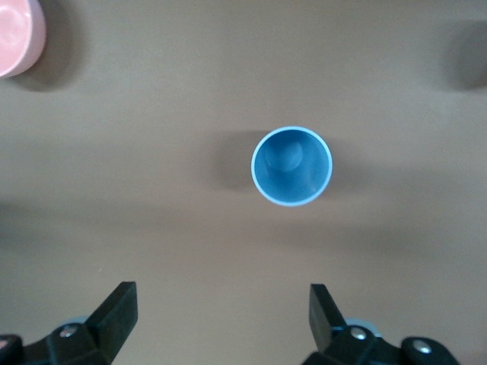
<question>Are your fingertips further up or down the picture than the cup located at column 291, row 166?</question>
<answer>down</answer>
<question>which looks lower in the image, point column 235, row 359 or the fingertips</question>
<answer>point column 235, row 359</answer>
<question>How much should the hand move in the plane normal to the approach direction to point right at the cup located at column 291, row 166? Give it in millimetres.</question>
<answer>right by 75mm, up by 56mm</answer>
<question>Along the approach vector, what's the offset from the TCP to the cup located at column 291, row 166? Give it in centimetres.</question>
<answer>23.7cm</answer>
